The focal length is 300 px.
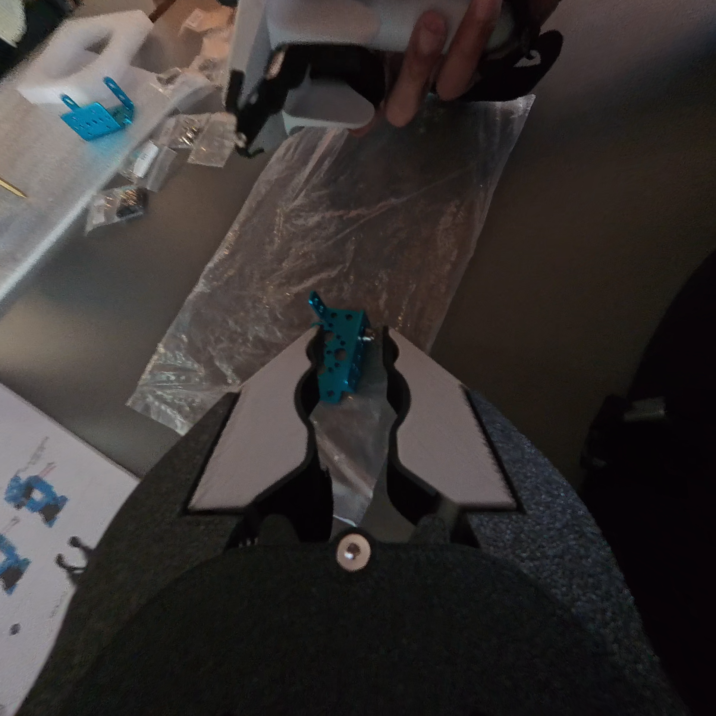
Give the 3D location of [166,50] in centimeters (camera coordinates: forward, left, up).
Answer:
(32.5, 20.8, 33.2)

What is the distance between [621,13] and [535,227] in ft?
0.599

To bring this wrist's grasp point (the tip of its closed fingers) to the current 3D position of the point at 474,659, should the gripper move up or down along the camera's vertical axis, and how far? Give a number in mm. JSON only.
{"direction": "down", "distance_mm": 55}

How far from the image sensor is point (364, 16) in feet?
0.433

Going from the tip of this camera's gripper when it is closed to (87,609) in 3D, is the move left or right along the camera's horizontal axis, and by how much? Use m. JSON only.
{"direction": "left", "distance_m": 0.043}

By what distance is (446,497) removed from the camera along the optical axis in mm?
64

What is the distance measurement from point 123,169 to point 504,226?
33.5 centimetres

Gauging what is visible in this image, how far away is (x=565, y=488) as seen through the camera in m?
0.066

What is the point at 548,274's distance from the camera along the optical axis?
0.170 m

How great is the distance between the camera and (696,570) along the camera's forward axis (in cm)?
10.8

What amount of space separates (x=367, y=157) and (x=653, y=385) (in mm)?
223

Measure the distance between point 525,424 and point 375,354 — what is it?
86mm

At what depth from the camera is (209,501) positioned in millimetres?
63

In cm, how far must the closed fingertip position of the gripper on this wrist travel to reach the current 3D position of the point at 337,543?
10.9

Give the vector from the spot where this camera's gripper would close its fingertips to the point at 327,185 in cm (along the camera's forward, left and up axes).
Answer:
(7.1, 2.3, 11.4)

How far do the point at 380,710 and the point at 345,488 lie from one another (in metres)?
0.127

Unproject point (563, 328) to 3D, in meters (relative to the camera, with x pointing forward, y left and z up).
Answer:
(0.161, -0.110, 0.016)

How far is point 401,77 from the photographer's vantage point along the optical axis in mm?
170

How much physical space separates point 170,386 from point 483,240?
22.3cm

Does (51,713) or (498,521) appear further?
(498,521)

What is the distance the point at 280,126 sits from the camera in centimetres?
16.6

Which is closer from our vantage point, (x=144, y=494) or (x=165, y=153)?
(x=144, y=494)

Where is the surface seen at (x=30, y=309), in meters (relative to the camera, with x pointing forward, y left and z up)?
(0.253, 0.276, 0.041)

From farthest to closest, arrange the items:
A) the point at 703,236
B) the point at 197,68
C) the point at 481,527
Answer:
the point at 197,68 > the point at 703,236 > the point at 481,527

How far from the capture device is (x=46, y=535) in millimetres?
188

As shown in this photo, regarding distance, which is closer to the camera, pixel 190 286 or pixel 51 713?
pixel 51 713

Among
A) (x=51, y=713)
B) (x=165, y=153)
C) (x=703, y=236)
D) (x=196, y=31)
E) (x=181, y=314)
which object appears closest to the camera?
(x=51, y=713)
